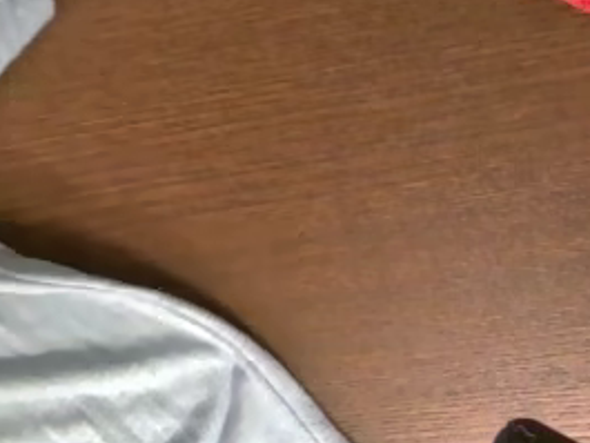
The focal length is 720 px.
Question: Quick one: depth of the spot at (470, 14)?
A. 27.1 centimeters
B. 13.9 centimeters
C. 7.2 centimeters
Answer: A. 27.1 centimeters

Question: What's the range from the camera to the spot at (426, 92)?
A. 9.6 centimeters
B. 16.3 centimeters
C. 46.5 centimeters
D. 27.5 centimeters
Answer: D. 27.5 centimeters

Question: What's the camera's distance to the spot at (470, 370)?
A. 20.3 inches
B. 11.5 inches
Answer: B. 11.5 inches

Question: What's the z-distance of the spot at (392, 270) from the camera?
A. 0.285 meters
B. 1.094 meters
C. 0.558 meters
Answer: A. 0.285 meters

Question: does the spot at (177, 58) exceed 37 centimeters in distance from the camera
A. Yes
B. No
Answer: B. No

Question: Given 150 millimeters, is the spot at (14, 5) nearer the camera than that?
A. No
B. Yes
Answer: A. No

